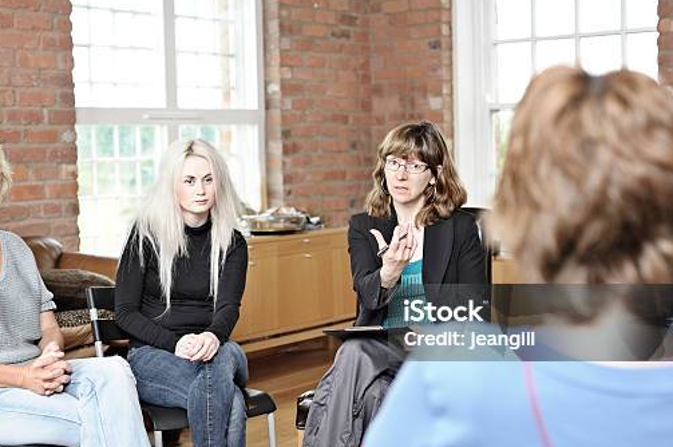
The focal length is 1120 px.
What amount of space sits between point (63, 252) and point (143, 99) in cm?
138

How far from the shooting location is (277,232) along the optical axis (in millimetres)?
6287

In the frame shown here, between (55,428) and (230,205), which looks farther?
(230,205)

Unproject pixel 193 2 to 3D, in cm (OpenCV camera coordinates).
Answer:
(-85, -131, 664)

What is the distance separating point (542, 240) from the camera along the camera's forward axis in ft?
3.35

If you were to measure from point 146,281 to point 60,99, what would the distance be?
238 centimetres

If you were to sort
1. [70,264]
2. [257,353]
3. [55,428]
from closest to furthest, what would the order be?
1. [55,428]
2. [70,264]
3. [257,353]

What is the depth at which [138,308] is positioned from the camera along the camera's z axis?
3634mm

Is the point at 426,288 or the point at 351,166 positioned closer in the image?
the point at 426,288

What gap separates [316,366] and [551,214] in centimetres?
544

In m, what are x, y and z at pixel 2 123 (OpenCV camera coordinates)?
(-1.63, -0.49, 5.44)

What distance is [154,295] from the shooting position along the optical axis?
12.0ft

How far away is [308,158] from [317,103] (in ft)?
1.21

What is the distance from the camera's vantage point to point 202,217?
3742mm

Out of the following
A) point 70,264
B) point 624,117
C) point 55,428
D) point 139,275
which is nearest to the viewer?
point 624,117

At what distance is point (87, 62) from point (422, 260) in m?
3.03

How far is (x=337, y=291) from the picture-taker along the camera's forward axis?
665cm

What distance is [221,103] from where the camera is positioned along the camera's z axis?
269 inches

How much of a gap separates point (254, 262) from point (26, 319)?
9.02ft

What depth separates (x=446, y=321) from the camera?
144 inches

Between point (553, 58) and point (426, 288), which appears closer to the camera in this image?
point (426, 288)

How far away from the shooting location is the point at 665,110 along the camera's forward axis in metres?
1.01

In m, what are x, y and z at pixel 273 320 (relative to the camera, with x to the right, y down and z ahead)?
(-0.35, 0.54, 6.20)
